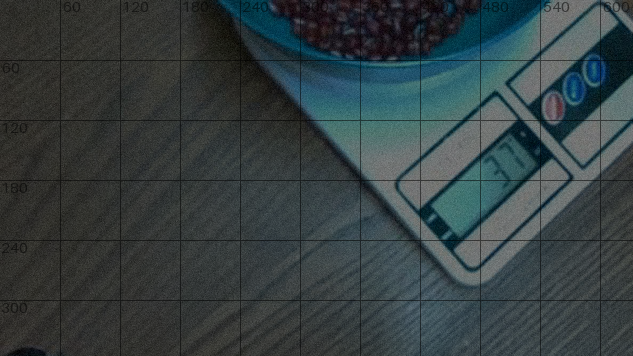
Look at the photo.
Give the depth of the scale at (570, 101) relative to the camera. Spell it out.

Thirty-two centimetres

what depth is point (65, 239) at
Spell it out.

Thirty-four centimetres

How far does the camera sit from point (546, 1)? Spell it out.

Twenty-four centimetres

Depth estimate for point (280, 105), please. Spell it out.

Thirty-five centimetres

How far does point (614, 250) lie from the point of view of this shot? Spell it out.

Thirty-two centimetres

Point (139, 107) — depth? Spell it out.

Thirty-five centimetres

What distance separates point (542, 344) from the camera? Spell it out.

Thirty-two centimetres

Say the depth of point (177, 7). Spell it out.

Thirty-six centimetres

